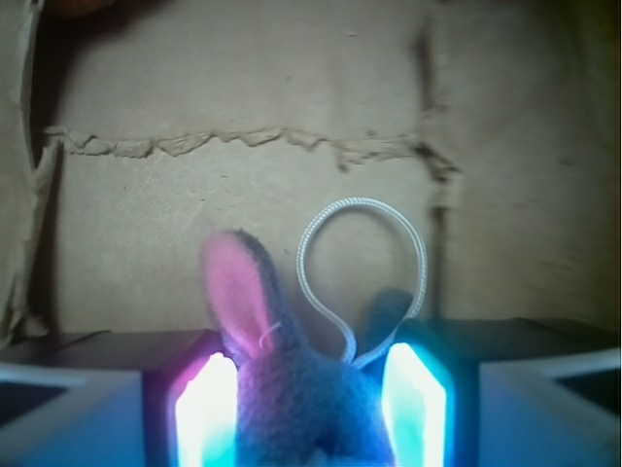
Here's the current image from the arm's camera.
Question: What is the Euclidean distance between the spot at (83, 30) and the spot at (299, 277)? (in cm)
Answer: ~9.4 centimetres

Question: the depth at the spot at (583, 194)? (in cm)
Answer: The spot at (583, 194) sits about 8.0 centimetres away.

Question: quick q: the spot at (83, 30) under 15 centimetres from the cam? Yes or no?
Answer: Yes

Question: How much distance separates the camera from the spot at (434, 313)? (in cm)
Answer: Maybe 8.0 centimetres.

Question: Report the depth value at the spot at (299, 277). (in cm)
Answer: The depth is 8.0 centimetres.

Question: Tell me the distance between the camera and the spot at (459, 71). (in cm)
Answer: Roughly 8.1 centimetres from the viewpoint.

Question: If I'm looking through this camera, how far away is the spot at (512, 138)? (in cm)
Answer: Roughly 8.2 centimetres from the viewpoint.

Question: i need the depth for the spot at (458, 140)
(in cm)
Answer: It's roughly 8.2 centimetres from the lens.

